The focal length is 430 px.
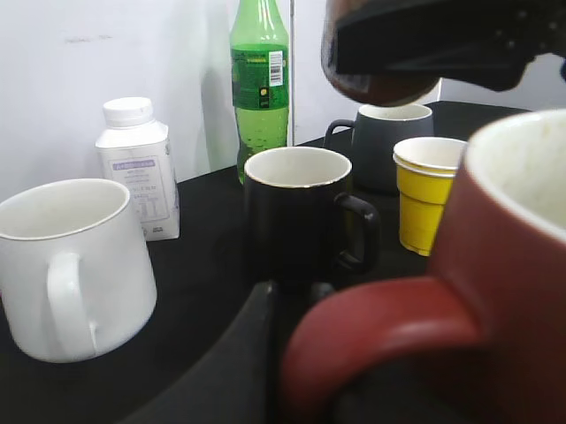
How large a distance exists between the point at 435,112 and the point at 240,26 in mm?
462

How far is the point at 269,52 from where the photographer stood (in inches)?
16.90

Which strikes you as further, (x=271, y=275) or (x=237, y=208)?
(x=237, y=208)

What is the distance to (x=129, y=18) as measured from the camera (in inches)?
16.79

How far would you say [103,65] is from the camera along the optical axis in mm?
423

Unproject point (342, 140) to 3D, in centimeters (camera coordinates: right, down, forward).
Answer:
(8.7, -8.2, 63.4)

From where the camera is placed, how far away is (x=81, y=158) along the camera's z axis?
435 mm

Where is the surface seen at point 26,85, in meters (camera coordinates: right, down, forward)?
(-0.225, -0.098, 0.384)

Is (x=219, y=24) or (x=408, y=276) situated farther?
(x=219, y=24)

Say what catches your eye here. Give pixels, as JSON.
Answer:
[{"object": "grey mug", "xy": [390, 141]}]

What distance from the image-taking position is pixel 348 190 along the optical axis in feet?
1.019

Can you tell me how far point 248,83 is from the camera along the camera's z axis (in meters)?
0.439

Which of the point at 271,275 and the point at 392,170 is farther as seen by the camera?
the point at 392,170

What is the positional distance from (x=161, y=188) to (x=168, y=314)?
0.117 meters

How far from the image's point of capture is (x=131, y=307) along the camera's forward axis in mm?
274

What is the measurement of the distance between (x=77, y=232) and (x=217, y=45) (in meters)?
0.328

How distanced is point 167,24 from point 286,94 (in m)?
0.143

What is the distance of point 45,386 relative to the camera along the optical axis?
0.247 metres
